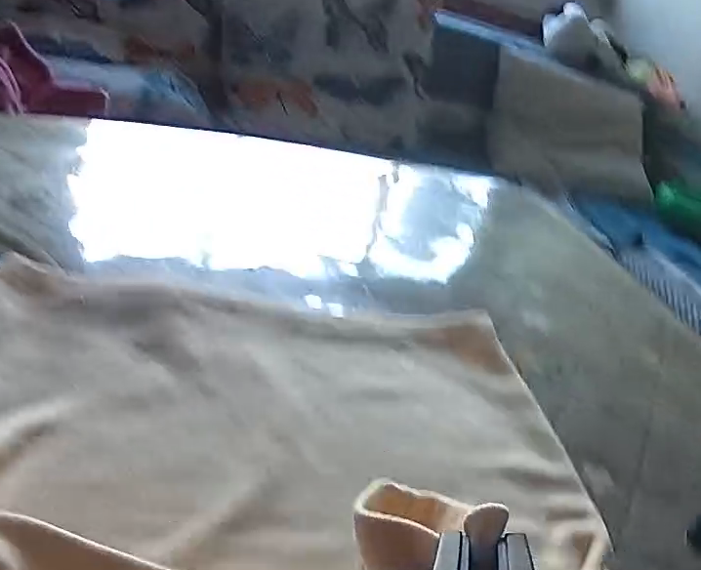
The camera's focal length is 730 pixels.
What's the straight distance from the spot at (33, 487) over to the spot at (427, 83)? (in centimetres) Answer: About 198.2 cm.
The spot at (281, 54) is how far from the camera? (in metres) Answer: About 1.824 m.
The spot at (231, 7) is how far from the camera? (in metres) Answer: About 1.762 m.
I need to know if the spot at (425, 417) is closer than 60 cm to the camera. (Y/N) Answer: Y.
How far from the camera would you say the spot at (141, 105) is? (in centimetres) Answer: About 156.1 cm.
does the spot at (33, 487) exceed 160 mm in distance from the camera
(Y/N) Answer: Y.
